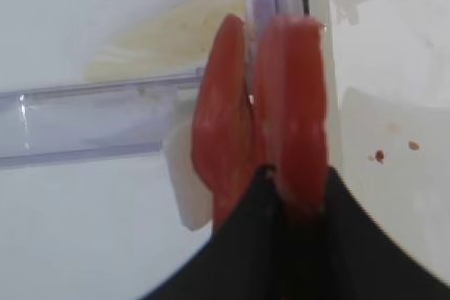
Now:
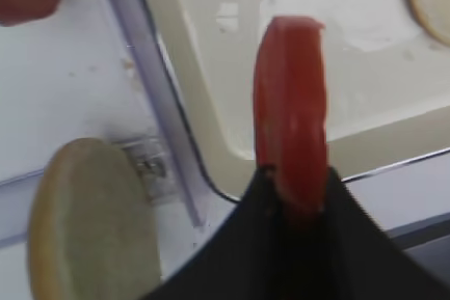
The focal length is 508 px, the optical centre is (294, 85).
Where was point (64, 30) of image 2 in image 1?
hidden
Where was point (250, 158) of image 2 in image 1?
out of view
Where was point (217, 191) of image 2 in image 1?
out of view
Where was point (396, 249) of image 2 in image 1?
on the gripper
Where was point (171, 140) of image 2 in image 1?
out of view
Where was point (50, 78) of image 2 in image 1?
hidden
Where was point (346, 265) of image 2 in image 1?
on the gripper
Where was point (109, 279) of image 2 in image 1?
out of view
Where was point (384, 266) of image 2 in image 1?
on the gripper
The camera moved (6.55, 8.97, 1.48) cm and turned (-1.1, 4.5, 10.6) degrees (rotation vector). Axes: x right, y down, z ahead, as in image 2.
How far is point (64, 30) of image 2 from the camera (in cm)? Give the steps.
Same point in image 1: hidden, so can't triangulate
Estimated depth ≈ 22.3 cm
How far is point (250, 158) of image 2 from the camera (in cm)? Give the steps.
Same point in image 1: out of view, so can't triangulate
Estimated depth ≈ 25.8 cm
